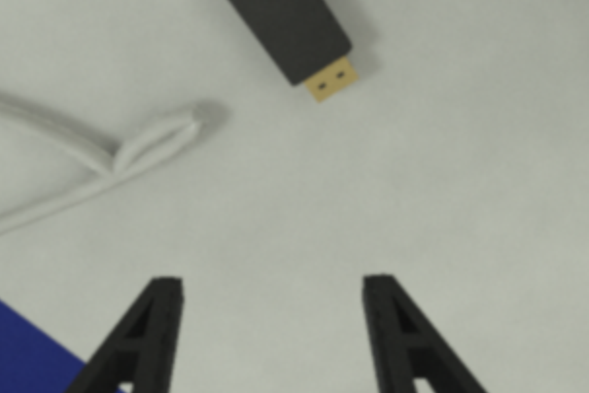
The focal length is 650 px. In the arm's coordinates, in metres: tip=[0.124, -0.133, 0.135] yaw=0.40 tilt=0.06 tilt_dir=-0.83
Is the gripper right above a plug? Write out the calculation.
Plug: pixel (288, 16)
Where the gripper would land: (263, 60)
Gap right in the picture ≈ 0.007 m
Gap up in the picture ≈ 0.016 m
Picture right, in the arm's axes = (cos(yaw), sin(yaw)) = (cos(0.40), sin(0.40)) = (0.921, 0.389)
Picture up, in the arm's axes = (-sin(yaw), cos(yaw)) = (-0.389, 0.921)
Move = gap right × picture right + gap up × picture up = 0.007 × (0.921, 0.389) + 0.016 × (-0.389, 0.921) = (0.000, 0.017) m
Target = tip + move = (0.124, -0.133) + (0.000, 0.017) = (0.124, -0.116) m
Length of the move = √(0.000² + 0.017²) = 0.017 m
Lined up (within 0.02 m)? 0.017 < 0.02, so yes
